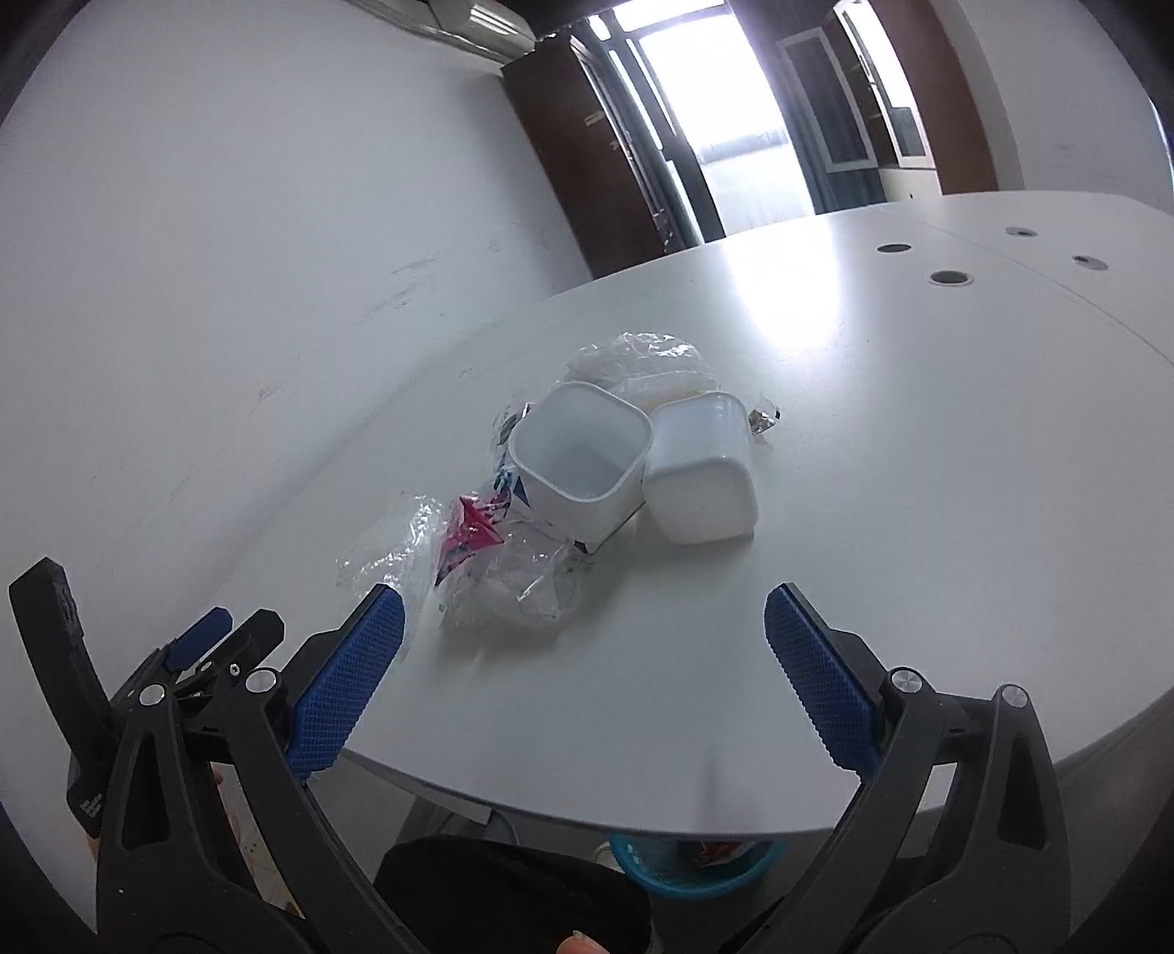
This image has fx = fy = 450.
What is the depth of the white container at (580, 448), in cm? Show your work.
Physical size ≈ 7.3 cm
Edge pixels: (544, 519), (619, 399)
Size in the image = √((619 - 544)² + (519 - 399)²) = 142 px
Distance = focal length · physical size / size in the image = 450 · 7.3 / 142 = 23.1 cm
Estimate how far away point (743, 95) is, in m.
2.213
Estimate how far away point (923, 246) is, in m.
0.471
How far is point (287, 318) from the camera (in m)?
0.750
